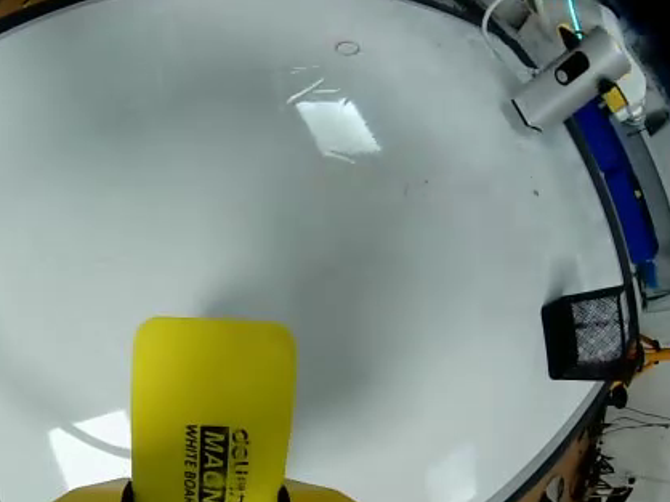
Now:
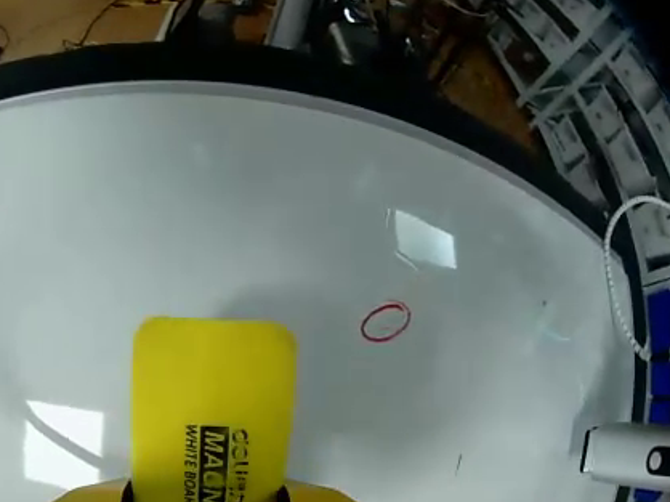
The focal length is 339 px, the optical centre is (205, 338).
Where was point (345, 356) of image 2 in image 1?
[337, 61]
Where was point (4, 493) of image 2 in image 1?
[150, 202]
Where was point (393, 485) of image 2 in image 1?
[415, 121]
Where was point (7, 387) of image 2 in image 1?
[127, 124]
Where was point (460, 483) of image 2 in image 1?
[456, 126]
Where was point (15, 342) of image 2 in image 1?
[123, 99]
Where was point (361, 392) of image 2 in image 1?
[358, 75]
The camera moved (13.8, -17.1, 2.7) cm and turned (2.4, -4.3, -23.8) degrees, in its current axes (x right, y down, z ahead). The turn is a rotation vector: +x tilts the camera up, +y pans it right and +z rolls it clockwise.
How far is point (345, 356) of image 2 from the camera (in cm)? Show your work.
Same point in image 1: (337, 61)
Lens distortion: too large to triangulate
Depth ≈ 17.0 cm
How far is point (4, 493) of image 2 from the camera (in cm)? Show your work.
Same point in image 1: (150, 202)
Lens distortion: too large to triangulate
Depth ≈ 16.4 cm
